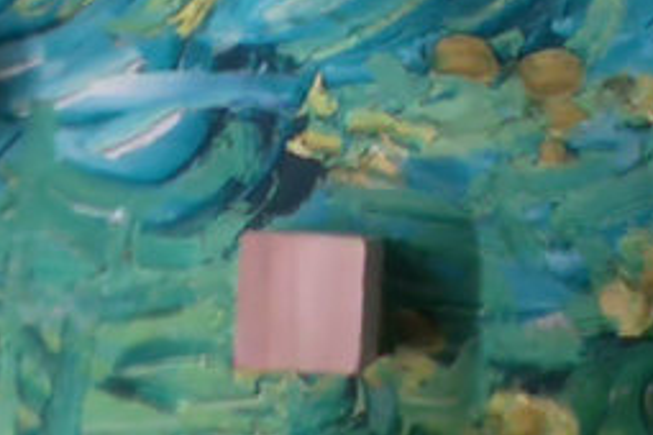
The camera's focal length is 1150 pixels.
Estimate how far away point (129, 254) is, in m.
0.287
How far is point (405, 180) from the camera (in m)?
0.279
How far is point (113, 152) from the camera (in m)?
0.289
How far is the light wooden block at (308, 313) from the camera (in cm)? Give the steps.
Real size ≈ 3.0 cm
Opposite edges: (308, 234), (308, 372)
Apparent size = 372 − 234 = 138 px
Distance from the camera = focal length × real size / apparent size = 1150 × 3.0 / 138 = 25.0 cm
